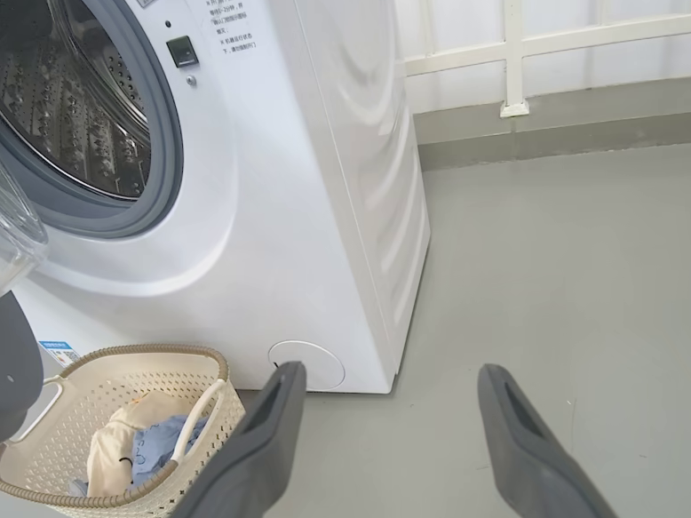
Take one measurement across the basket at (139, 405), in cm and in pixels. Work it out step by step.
True span: about 22.5 cm
Endpoints: (61, 512), (183, 346)
Span in pixels = sqrt((183 - 61)^2 + (512 - 346)^2) = 206 px
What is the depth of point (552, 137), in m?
0.974
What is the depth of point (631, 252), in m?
0.698
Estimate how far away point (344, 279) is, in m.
0.451
